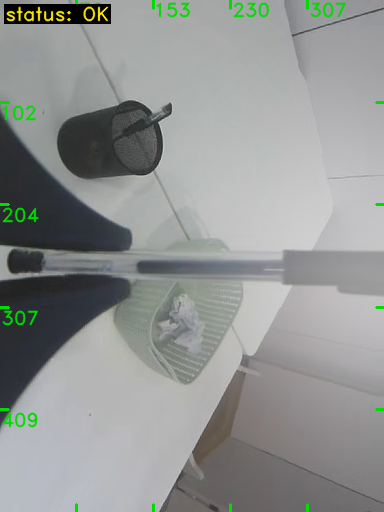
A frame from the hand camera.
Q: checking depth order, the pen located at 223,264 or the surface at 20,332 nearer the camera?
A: Closer: the surface at 20,332
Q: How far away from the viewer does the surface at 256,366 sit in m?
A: The camera is 2.115 m from the surface at 256,366.
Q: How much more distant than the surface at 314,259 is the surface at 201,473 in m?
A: 1.763 m.
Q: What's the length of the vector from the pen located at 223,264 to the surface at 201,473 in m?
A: 2.033 m
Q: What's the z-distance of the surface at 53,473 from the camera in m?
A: Roughly 0.521 m.
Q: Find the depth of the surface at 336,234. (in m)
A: Depth: 1.294 m.
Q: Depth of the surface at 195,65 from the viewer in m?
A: Estimated at 0.681 m.
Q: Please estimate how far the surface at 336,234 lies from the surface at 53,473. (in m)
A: approx 1.062 m
